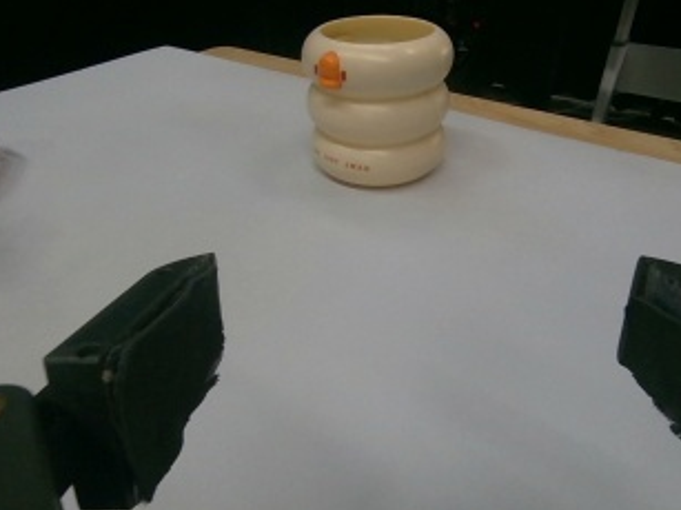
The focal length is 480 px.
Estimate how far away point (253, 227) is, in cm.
31.3
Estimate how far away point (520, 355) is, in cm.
22.6
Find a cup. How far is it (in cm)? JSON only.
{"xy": [378, 98], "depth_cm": 30.5}
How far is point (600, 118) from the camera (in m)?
1.620
